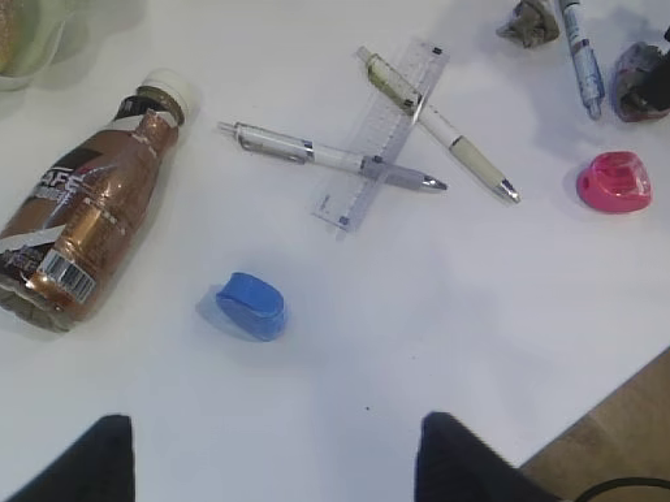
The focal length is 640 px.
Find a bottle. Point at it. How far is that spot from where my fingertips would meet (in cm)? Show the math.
Where the fingertips would meet: at (275, 459), depth ≈ 12.0 cm
Bottle: at (47, 269), depth ≈ 30.8 cm
Forward = object depth − fingertip depth = 30.8 − 12.0 = 18.8 cm
Right of the fingertips ≈ -10.6 cm
Down from the fingertips ≈ -4.2 cm
Distance = √(forward² + right² + down²) = √(18.8² + (-10.6)² + (-4.2)²) = 22.0 cm
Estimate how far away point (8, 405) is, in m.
0.340
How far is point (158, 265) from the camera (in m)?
0.376
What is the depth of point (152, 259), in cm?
37.7
